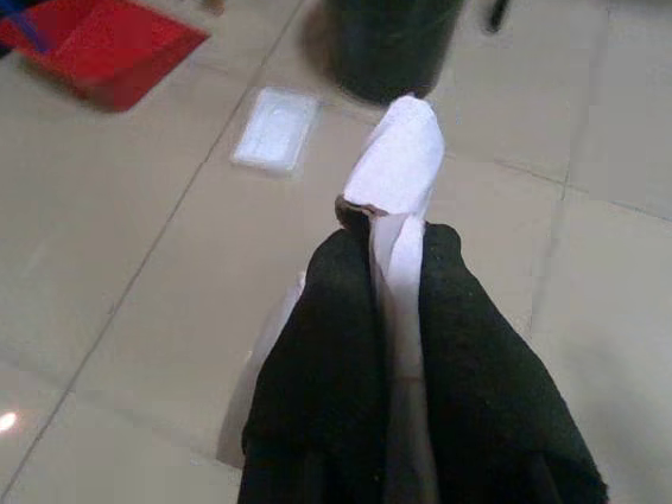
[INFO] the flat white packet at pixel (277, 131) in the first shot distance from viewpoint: 84.9 cm.
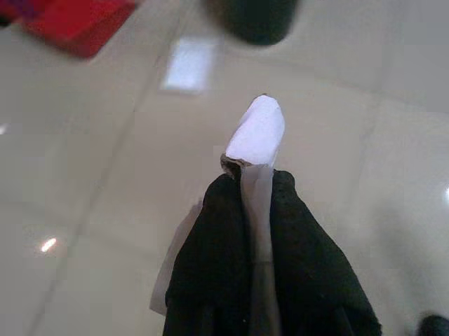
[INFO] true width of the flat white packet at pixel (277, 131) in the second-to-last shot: 11.4 cm.
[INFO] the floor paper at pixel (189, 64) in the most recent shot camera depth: 76.5 cm.
